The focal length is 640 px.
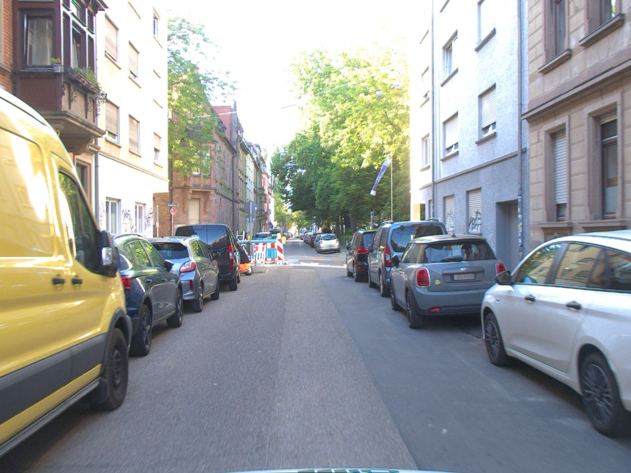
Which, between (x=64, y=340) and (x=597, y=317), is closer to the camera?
(x=64, y=340)

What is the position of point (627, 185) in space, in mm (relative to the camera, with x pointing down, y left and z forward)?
(-841, -5422, 11079)

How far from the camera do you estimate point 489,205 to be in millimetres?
18818

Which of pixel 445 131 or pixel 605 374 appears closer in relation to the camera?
pixel 605 374

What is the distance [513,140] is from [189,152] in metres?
26.8

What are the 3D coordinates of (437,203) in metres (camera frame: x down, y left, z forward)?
(-1.25, -4.95, 25.72)

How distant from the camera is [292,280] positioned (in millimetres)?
20450

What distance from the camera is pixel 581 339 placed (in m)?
5.34

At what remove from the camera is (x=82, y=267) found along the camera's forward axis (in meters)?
4.87

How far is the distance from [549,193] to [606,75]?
141 inches

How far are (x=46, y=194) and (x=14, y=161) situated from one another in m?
0.48

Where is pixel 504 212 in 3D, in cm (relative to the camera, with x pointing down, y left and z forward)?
(-66, -537, 1811)

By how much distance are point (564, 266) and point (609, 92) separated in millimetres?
6987

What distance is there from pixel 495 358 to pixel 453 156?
16131mm

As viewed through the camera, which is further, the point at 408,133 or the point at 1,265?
the point at 408,133

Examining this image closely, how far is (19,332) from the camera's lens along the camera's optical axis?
3.62 m

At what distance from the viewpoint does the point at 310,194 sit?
78.5 m

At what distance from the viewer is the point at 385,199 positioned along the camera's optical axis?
5972cm

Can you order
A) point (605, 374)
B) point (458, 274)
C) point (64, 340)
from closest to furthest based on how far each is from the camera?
point (64, 340), point (605, 374), point (458, 274)

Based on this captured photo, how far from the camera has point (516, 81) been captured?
54.3 ft

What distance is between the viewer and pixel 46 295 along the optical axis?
4.13 meters

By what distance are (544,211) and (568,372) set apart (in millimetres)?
9632

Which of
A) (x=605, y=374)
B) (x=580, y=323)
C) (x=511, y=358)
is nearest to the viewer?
(x=605, y=374)
